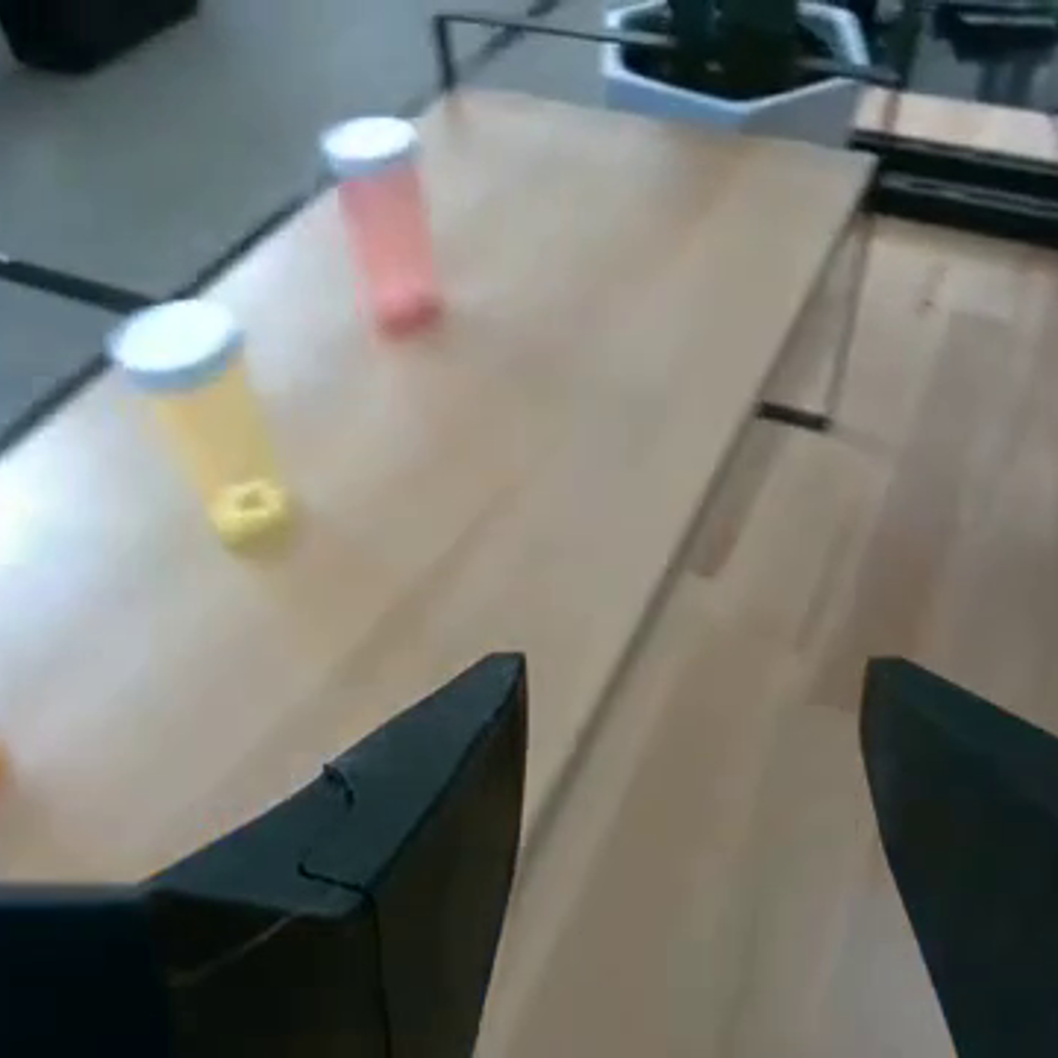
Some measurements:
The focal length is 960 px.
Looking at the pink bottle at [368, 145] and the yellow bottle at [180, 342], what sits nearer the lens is the yellow bottle.
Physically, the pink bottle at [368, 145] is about 6.4cm in length.
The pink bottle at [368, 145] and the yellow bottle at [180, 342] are 9.6cm apart.
